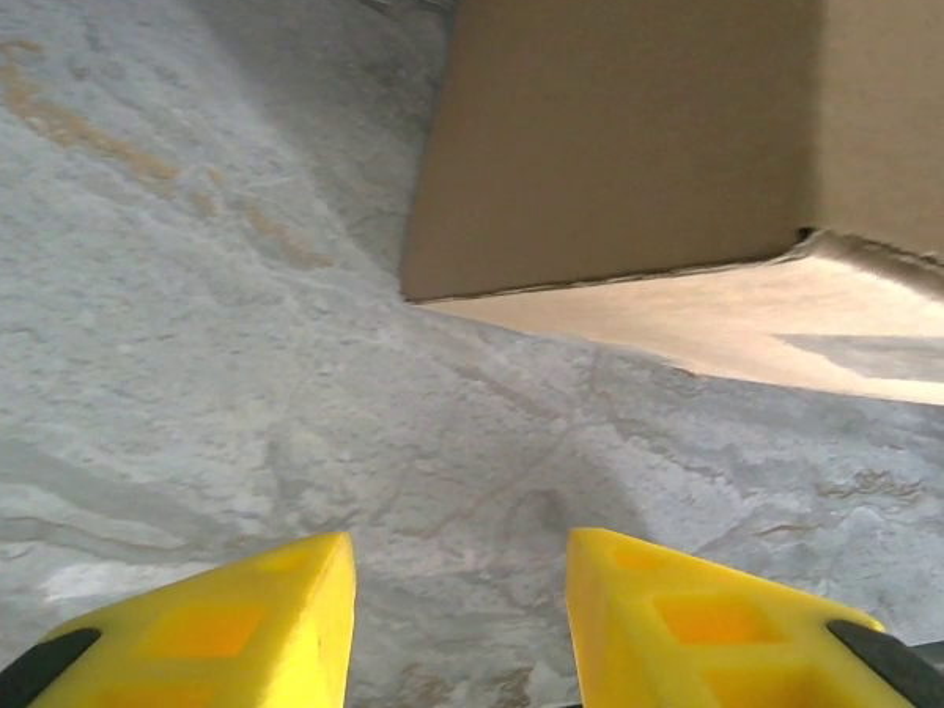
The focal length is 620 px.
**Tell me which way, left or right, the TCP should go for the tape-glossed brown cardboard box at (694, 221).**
right

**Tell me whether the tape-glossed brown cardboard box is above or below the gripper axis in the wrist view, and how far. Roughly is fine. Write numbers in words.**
up two inches

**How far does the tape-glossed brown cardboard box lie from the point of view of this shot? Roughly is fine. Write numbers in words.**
three inches

